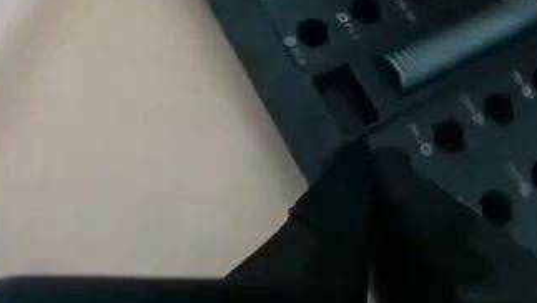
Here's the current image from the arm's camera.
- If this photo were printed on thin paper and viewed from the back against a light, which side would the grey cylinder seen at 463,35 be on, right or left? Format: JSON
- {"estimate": "left"}
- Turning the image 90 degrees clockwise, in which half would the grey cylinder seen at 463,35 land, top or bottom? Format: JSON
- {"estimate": "bottom"}
